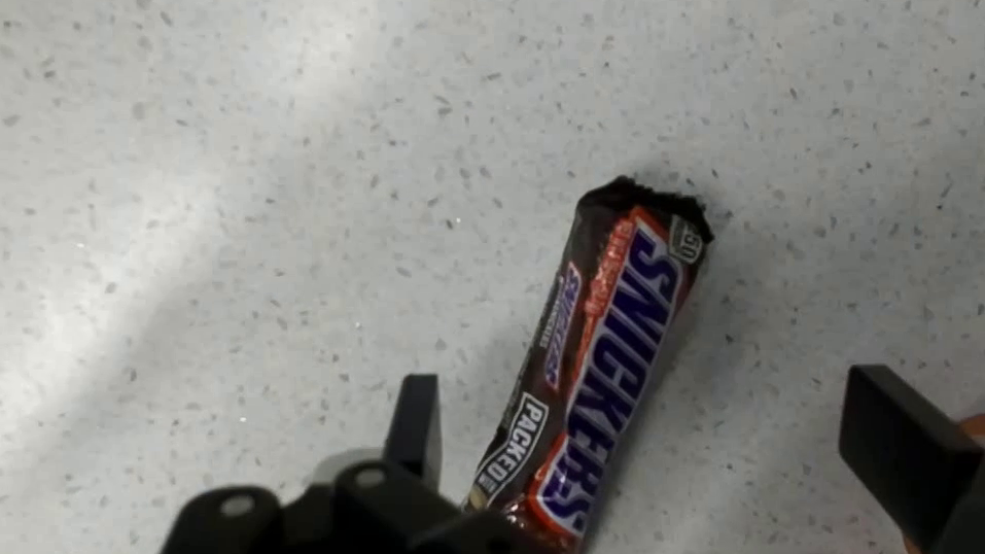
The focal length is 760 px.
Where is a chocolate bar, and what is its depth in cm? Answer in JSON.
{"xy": [638, 239], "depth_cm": 18.0}
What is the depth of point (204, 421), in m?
0.20
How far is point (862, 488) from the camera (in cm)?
22.4
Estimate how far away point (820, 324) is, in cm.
21.7
